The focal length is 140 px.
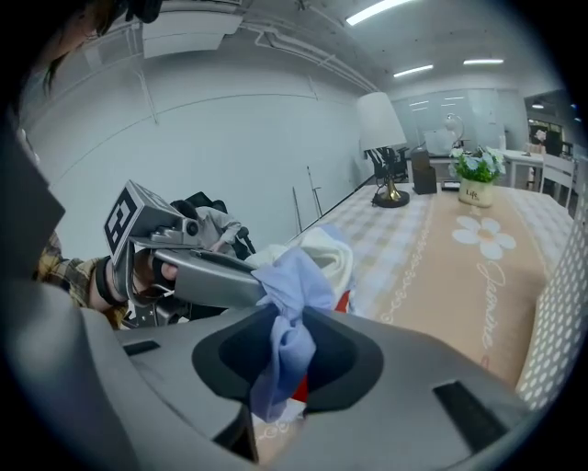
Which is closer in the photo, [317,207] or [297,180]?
[297,180]

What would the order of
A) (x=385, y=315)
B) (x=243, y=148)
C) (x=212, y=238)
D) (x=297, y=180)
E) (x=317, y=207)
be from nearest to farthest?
(x=385, y=315)
(x=212, y=238)
(x=243, y=148)
(x=297, y=180)
(x=317, y=207)

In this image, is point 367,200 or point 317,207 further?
point 317,207

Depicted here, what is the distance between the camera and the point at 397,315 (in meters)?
0.160

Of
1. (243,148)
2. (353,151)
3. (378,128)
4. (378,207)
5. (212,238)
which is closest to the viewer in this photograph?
(378,128)

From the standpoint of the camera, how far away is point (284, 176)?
171.9 cm

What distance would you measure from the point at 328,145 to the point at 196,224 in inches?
104.89

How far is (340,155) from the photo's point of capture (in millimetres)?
2405

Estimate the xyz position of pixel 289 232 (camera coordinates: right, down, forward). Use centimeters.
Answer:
(-4.4, -3.5, 188.2)

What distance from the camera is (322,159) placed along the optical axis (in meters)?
2.123

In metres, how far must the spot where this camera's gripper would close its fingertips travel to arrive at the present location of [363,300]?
0.174

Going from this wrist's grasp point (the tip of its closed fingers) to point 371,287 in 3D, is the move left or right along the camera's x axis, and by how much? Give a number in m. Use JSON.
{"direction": "right", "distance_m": 0.149}

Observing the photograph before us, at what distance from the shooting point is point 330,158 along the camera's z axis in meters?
2.233

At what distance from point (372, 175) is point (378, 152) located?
118.9 cm

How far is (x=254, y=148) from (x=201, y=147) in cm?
58.9

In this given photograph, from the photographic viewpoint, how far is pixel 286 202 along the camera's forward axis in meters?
1.790

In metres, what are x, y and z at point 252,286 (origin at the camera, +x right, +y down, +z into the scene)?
(-0.032, 0.040, 0.102)

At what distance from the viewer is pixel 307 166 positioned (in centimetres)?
193.0

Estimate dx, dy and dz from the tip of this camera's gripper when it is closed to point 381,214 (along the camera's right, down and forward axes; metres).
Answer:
(0.302, -0.120, 0.307)

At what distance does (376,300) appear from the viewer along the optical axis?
0.198 m

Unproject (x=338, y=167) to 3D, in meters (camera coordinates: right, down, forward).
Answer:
(0.862, -1.268, 2.406)

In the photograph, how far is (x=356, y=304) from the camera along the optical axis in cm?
20.6

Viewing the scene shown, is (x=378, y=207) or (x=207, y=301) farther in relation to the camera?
(x=378, y=207)

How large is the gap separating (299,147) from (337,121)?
139.0cm

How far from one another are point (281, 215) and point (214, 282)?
1702 millimetres

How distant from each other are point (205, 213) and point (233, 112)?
1.304m

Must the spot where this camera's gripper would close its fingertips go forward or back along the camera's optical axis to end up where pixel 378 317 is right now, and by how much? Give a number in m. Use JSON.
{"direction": "forward", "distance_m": 0.066}
